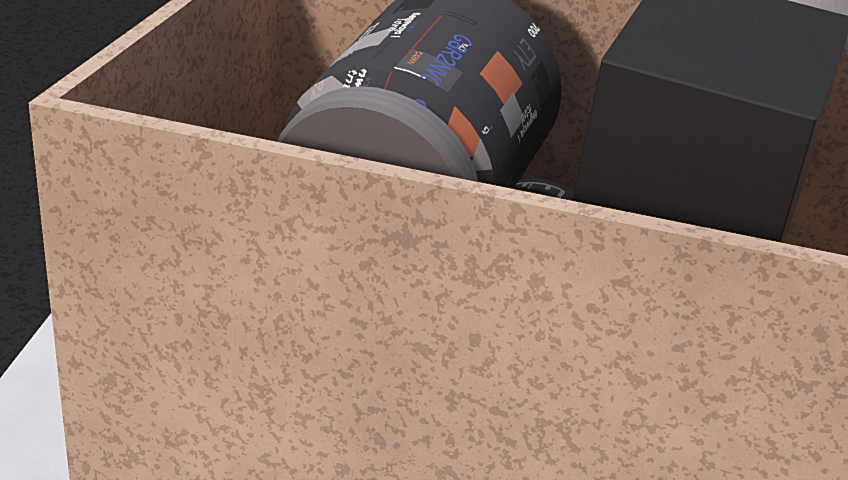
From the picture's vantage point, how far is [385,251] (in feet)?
1.72

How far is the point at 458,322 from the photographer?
52.8 cm

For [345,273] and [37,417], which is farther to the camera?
[37,417]

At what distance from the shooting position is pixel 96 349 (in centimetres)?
59.4

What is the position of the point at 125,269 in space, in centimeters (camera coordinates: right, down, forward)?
(-10.8, 1.1, 56.9)

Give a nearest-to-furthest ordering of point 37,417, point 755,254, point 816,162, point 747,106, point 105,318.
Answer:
point 755,254
point 747,106
point 105,318
point 816,162
point 37,417

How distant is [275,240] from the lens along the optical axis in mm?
539

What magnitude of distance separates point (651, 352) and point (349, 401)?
116mm

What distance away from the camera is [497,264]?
20.14 inches

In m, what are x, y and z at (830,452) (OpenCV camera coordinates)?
(0.129, 0.068, 0.501)

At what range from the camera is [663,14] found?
0.58 metres

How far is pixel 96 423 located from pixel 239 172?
0.462 ft

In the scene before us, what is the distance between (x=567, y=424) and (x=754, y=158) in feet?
0.36

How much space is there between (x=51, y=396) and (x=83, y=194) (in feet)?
0.78

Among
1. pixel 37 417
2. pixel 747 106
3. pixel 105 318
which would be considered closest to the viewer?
pixel 747 106

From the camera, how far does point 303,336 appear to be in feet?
1.82

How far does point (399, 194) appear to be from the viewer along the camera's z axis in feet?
1.68

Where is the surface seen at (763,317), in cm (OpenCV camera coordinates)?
(10.5, 2.4, 48.6)

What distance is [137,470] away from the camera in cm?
61.7

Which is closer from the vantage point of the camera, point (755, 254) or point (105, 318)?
point (755, 254)

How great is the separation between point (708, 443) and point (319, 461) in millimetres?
148

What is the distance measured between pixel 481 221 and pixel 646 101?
80 millimetres
